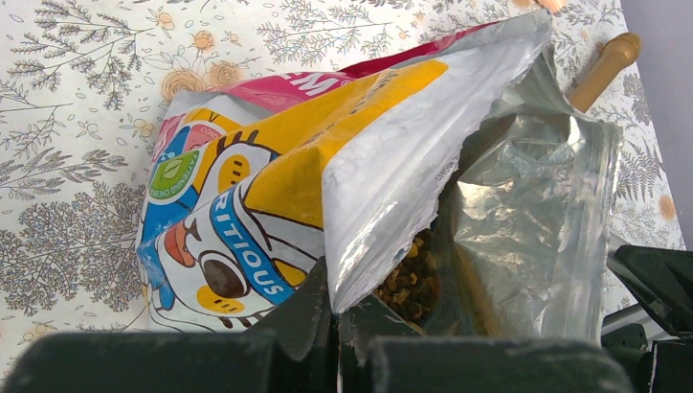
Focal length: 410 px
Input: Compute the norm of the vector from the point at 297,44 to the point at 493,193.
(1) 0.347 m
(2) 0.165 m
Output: (1)
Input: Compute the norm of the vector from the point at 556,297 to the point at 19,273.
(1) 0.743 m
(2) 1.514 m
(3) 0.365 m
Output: (3)
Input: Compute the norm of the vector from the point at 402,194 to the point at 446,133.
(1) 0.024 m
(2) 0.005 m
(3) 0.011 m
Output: (1)
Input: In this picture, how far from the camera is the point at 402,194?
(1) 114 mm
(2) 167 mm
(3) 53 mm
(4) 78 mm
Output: (1)
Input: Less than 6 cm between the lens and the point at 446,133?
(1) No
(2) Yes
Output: (1)
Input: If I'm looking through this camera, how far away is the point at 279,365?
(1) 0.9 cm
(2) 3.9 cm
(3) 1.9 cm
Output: (2)
